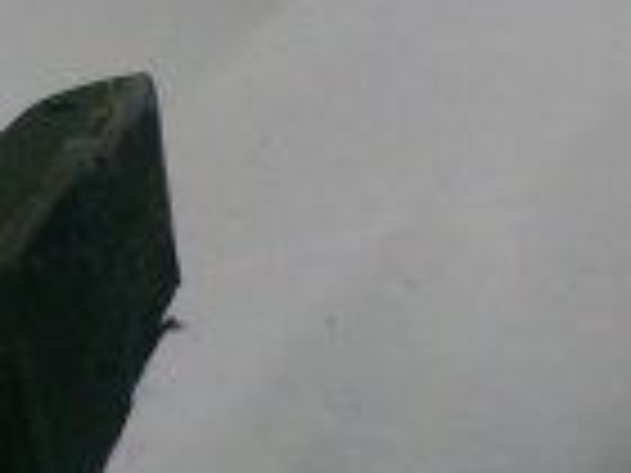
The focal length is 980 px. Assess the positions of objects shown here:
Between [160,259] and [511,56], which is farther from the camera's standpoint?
[511,56]

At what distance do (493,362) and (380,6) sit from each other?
95 mm

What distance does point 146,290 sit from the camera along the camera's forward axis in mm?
109

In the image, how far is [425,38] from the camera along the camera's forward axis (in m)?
0.200

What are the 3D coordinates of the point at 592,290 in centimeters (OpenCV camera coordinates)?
(4.3, 0.8, 14.9)

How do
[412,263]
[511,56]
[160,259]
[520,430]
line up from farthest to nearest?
[511,56]
[412,263]
[520,430]
[160,259]

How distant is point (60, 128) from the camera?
101 mm

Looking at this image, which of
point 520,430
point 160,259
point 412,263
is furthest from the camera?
point 412,263

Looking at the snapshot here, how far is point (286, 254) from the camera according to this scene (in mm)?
179

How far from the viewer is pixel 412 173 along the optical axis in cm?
17.9

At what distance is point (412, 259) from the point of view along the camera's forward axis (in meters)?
0.167

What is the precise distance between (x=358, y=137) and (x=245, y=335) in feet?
0.149

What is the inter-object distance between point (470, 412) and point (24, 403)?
0.080 meters

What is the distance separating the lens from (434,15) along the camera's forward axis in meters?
0.203

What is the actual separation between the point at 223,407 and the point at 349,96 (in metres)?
0.069

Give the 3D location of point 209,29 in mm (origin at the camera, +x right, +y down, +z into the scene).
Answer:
(-24, -48, 231)

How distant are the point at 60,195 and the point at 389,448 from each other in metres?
0.077

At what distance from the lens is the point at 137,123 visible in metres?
0.107

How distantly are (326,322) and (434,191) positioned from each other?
3.1 centimetres

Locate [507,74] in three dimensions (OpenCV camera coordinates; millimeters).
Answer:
(37, -31, 185)

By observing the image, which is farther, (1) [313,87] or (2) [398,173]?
(1) [313,87]

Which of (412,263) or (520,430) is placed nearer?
(520,430)

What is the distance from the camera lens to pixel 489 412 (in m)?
0.144
